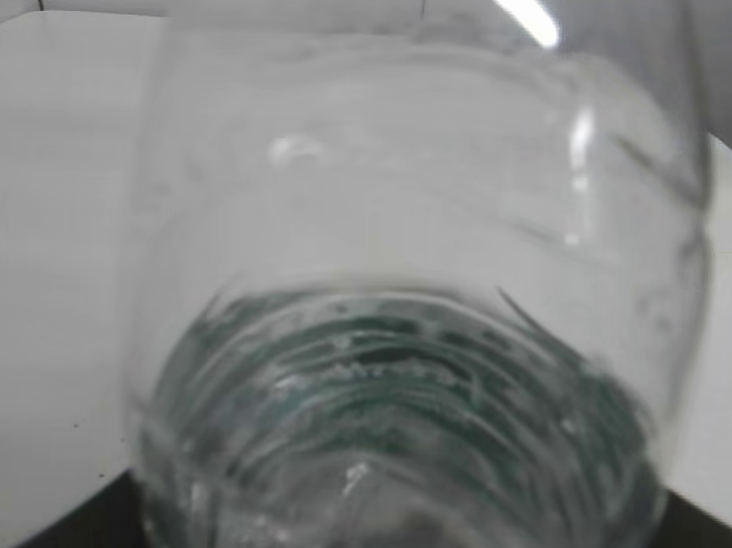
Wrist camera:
The distance from the camera to the surface at (48, 37) is 539 mm.
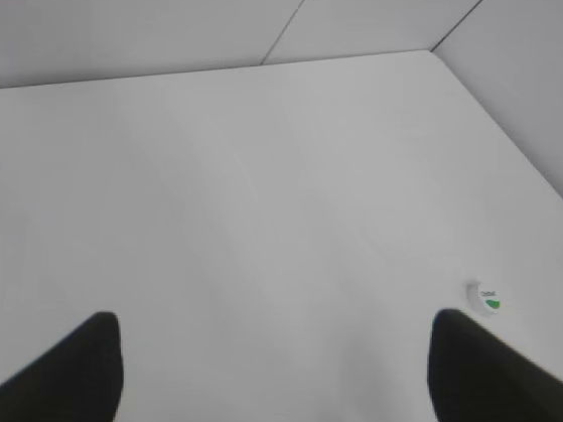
The distance from the camera to the cap seen at (486, 300) is 482 mm.
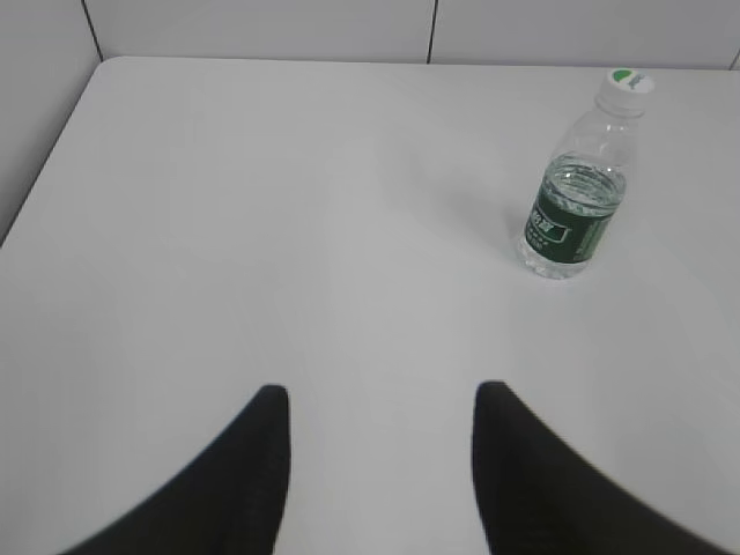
The distance from the camera to the bottle seen at (572, 215) is 433 mm.
